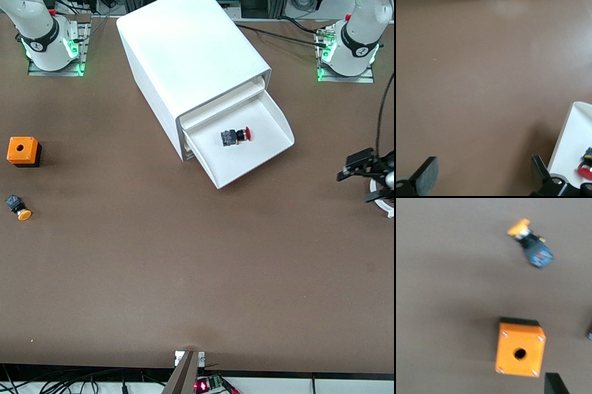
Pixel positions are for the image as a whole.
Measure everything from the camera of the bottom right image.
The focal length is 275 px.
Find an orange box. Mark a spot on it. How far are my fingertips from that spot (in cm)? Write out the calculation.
Where the fingertips would meet: at (466, 379), depth ≈ 16.4 cm
Orange box: at (521, 347), depth ≈ 45.0 cm
Ahead = object depth - fingertip depth = 45.0 - 16.4 = 28.6 cm
Right of the fingertips ≈ 7.1 cm
Down from the fingertips ≈ 5.2 cm
Total distance = √(ahead² + right² + down²) = √(28.6² + 7.1² + 5.2²) = 29.9 cm
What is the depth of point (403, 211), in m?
0.460
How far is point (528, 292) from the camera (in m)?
0.489
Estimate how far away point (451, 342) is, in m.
0.518
